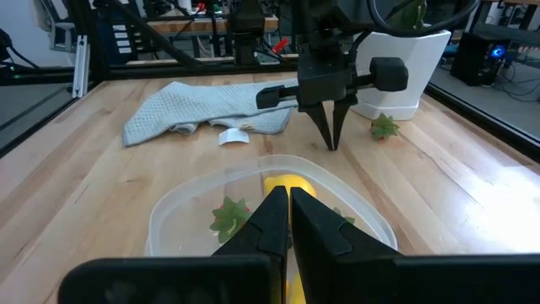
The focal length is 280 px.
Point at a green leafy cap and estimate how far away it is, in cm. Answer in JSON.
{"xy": [384, 127], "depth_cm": 40.3}
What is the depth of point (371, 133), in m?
0.416
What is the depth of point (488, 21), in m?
3.421
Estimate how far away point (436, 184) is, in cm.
32.6
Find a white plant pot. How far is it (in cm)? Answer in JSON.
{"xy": [425, 63], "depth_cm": 41.5}
